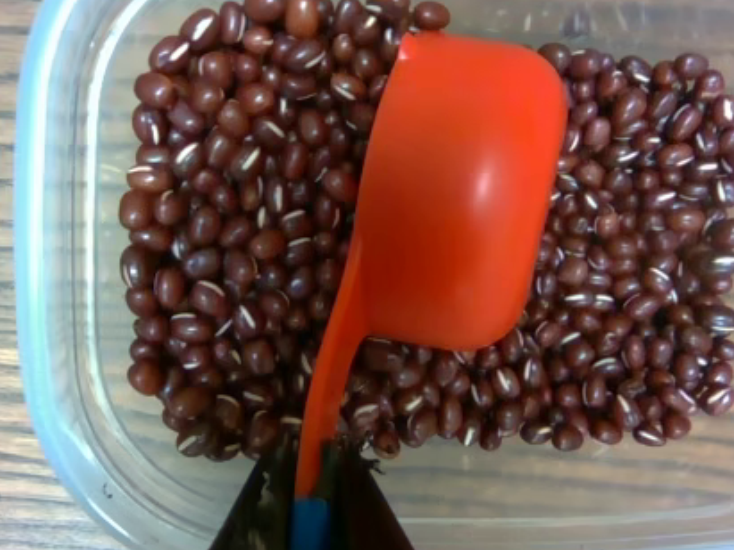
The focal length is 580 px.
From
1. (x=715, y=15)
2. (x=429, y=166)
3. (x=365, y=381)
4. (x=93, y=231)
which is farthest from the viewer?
(x=715, y=15)

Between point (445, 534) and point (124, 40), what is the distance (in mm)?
168

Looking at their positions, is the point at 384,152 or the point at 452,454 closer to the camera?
the point at 384,152

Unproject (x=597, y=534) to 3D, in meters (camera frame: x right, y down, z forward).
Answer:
(0.071, 0.081, 0.187)

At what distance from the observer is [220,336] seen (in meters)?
0.116

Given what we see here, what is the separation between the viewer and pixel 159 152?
0.375 ft

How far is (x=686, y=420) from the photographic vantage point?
136 mm

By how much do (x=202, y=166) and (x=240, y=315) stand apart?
3.1 cm

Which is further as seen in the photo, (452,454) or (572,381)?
(452,454)

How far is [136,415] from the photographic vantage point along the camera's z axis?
0.519 feet

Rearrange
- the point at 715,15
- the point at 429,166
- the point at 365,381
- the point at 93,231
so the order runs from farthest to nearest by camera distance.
the point at 715,15 > the point at 93,231 > the point at 365,381 > the point at 429,166

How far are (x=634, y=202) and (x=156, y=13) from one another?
0.127 m

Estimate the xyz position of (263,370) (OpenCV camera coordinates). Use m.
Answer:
(-0.021, 0.019, 0.115)

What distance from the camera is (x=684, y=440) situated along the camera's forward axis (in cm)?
18.7

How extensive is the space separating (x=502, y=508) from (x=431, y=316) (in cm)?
10.0

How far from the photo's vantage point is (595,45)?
16.5 centimetres

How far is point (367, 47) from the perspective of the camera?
117mm

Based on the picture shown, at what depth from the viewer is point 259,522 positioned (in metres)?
0.066

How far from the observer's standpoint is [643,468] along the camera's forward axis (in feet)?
0.611

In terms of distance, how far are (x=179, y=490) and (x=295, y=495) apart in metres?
0.105

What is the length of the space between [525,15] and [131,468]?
0.167 meters

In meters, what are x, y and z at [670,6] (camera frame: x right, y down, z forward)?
(0.085, -0.076, 0.167)

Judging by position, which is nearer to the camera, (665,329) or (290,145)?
(290,145)
